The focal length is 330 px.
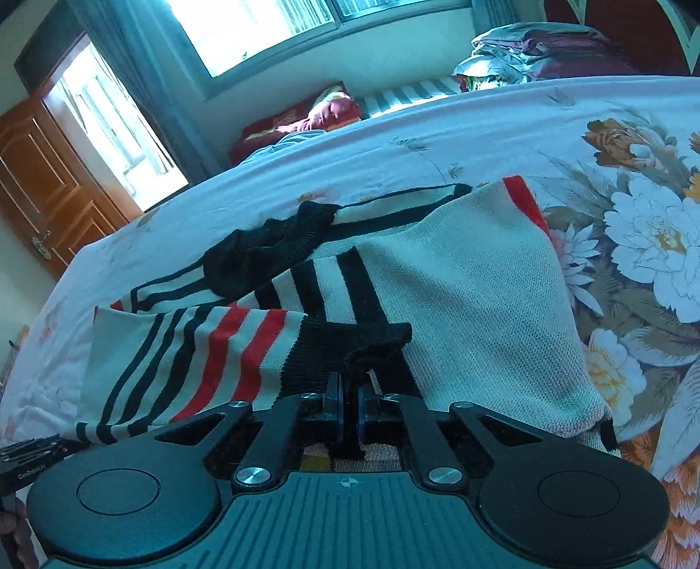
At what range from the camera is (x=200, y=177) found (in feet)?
5.713

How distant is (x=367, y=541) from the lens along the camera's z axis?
0.041 metres

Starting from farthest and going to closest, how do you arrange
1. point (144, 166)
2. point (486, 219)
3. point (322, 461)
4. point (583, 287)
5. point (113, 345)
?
point (144, 166) > point (113, 345) > point (486, 219) > point (583, 287) > point (322, 461)

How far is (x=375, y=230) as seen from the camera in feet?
0.887

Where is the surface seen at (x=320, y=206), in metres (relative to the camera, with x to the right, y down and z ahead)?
(-0.028, -0.094, 0.310)

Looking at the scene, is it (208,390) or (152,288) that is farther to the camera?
(152,288)

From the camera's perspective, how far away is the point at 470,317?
17.6 cm

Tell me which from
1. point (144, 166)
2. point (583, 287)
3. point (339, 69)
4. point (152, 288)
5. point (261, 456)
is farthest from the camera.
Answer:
point (144, 166)

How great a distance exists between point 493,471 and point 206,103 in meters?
2.114

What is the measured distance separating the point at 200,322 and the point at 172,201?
0.442 meters

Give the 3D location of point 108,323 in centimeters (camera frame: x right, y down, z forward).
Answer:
(-29.3, 2.5, 31.8)

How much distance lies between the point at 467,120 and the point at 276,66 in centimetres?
162.5

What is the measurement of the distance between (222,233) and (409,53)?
1.662 meters

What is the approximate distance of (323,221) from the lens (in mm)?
297

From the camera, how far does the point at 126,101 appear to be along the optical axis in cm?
261.6

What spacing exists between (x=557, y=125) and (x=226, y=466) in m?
0.421

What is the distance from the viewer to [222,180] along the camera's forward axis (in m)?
0.511

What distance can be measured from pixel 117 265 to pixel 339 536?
24.20 inches

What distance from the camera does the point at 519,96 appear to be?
1.130ft

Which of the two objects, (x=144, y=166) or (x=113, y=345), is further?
(x=144, y=166)

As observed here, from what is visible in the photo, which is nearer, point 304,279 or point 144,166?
point 304,279

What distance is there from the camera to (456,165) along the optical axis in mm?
295

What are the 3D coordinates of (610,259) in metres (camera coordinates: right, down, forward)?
(0.177, -0.029, 0.169)
